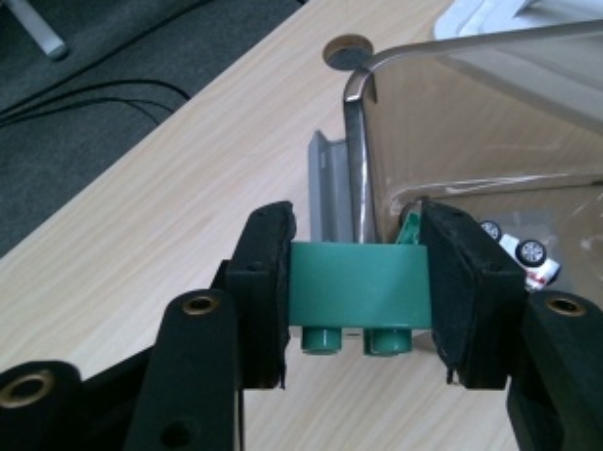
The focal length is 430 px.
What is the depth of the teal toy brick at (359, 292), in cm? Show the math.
True size ≈ 1.8 cm
Edge pixels: (359, 326), (361, 244)
Size in the image = sqrt((361 - 359)^2 + (326 - 244)^2) = 82 px
Distance = focal length * true size / size in the image = 430 * 1.8 / 82 = 9.4 cm
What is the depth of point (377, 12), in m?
0.433
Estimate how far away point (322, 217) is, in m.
0.215
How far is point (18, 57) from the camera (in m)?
1.450
